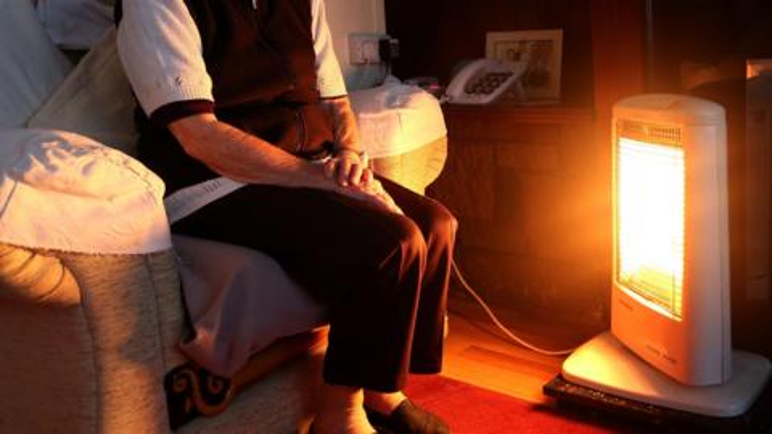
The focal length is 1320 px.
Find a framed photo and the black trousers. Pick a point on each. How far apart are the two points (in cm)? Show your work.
Framed photo: pixel (533, 57), depth ≈ 367.0 cm
Black trousers: pixel (353, 272), depth ≈ 250.1 cm
Gap across the image ≈ 72.6 cm
Depth gap = 367.0 − 250.1 = 116.9 cm
Distance = √(gap across the image² + depth gap²) = √(72.6² + 116.9²) = 137.6 cm
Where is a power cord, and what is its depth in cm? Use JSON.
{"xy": [500, 323], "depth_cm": 345.0}
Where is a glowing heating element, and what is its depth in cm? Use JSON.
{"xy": [650, 222], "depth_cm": 285.1}
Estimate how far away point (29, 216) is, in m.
2.255
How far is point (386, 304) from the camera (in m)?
2.513
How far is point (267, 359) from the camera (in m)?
2.600
